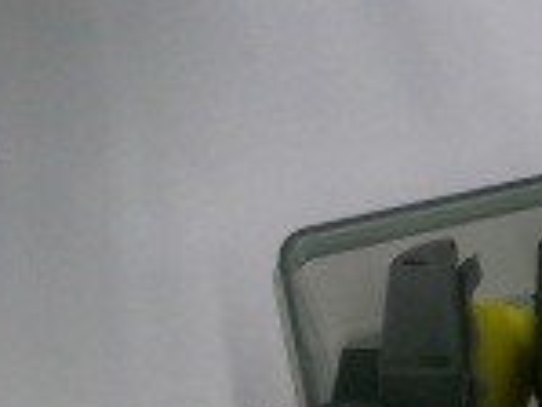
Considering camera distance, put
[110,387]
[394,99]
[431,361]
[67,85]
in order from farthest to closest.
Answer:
[67,85], [394,99], [110,387], [431,361]

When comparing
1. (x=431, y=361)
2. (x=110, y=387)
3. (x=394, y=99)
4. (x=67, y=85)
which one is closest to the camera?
(x=431, y=361)

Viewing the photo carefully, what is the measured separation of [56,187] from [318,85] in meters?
0.066

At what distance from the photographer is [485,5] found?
203mm

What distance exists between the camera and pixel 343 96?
19.7 centimetres

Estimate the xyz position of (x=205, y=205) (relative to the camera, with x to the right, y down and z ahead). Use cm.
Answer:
(-1.4, 0.1, 18.8)

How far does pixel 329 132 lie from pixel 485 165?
3.8 cm

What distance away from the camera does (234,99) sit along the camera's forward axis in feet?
0.664

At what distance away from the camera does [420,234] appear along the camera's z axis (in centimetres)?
12.9

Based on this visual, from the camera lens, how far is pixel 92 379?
17.1 centimetres

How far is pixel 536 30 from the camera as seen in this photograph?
0.195m

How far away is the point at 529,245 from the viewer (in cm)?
12.9

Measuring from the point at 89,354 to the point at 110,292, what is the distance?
0.014 meters

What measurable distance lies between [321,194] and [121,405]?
0.204 feet

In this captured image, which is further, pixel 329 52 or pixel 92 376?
pixel 329 52

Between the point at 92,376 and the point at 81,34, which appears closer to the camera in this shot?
the point at 92,376

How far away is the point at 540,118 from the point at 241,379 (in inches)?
3.59

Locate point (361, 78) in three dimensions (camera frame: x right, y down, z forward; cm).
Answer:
(2.3, -3.1, 19.8)

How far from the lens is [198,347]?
0.170 m

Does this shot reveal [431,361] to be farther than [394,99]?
No

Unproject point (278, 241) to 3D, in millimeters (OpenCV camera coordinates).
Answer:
(2, 9, 179)

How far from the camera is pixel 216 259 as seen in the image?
180 millimetres

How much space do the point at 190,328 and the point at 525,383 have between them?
89mm
